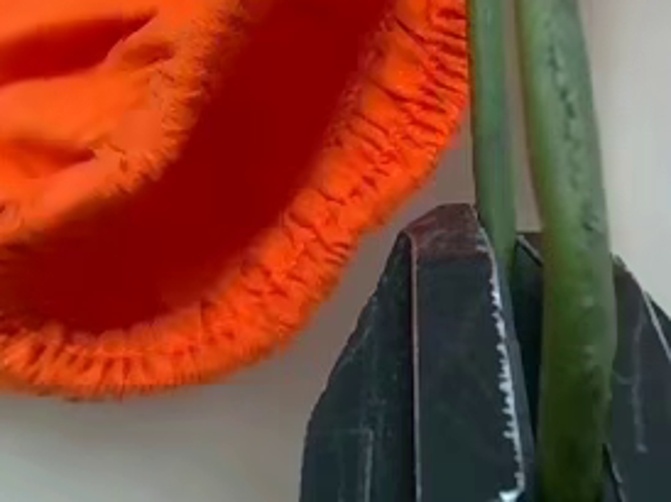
| camera-to-surface at [581, 319] distance | 6.4 centimetres |
| closer to viewer the surface at [375, 346] vs the surface at [363, 172] | The surface at [375, 346] |
| viewer distance to the surface at [375, 468] | 6.3 centimetres |
| the surface at [375, 346] → the surface at [581, 319] length | 1.6 centimetres |
| shallower of the surface at [393, 157] and the surface at [552, 128] | The surface at [552, 128] |
